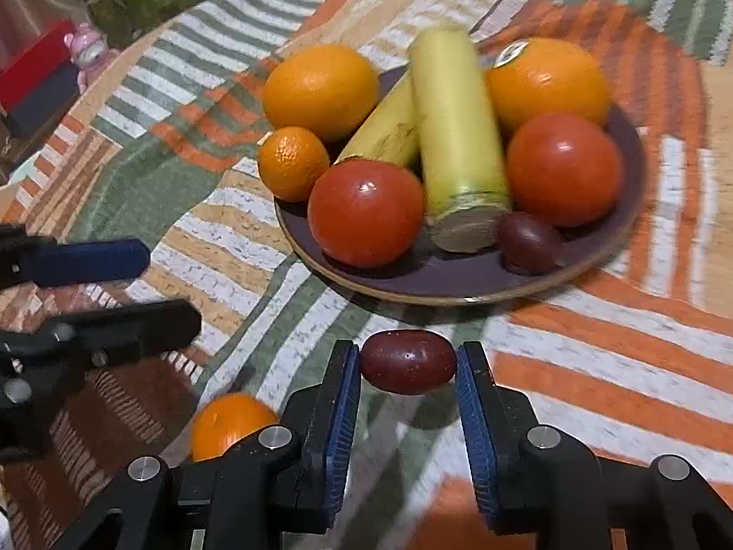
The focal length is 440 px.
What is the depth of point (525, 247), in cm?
16.0
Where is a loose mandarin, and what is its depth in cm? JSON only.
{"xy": [231, 423], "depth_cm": 13.0}
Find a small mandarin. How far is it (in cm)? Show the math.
Position in the image: (294, 163)
Endpoints: (270, 191), (311, 131)
Size in the image = sqrt((311 - 270)^2 + (191 - 131)^2) = 73 px
Actual size ≈ 3.4 cm
Distance = focal length * actual size / size in the image = 440 * 3.4 / 73 = 20.5 cm
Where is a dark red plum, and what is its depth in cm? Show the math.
Position in the image: (530, 233)
Endpoints: (496, 244), (562, 244)
Size in the image = 562 - 496 = 66 px
Actual size ≈ 2.6 cm
Distance = focal length * actual size / size in the image = 440 * 2.6 / 66 = 17.3 cm
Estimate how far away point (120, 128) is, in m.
0.320
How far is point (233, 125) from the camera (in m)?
0.293
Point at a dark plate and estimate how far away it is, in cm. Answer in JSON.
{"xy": [620, 236], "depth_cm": 16.1}
